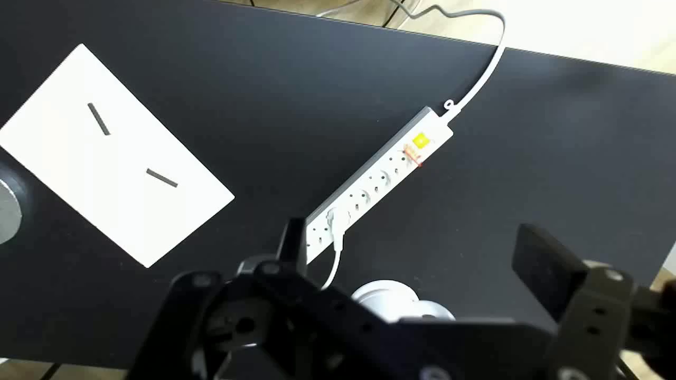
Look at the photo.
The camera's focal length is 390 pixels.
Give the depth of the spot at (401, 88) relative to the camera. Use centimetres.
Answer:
The depth is 56.5 cm.
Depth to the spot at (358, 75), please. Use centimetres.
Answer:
Roughly 55.7 cm.
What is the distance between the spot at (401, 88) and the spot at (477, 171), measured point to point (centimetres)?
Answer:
Approximately 18.3 cm.
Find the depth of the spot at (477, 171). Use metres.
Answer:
About 0.617 m from the camera.
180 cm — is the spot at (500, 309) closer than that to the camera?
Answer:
yes
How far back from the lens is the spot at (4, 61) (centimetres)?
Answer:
Maybe 53.9 cm.
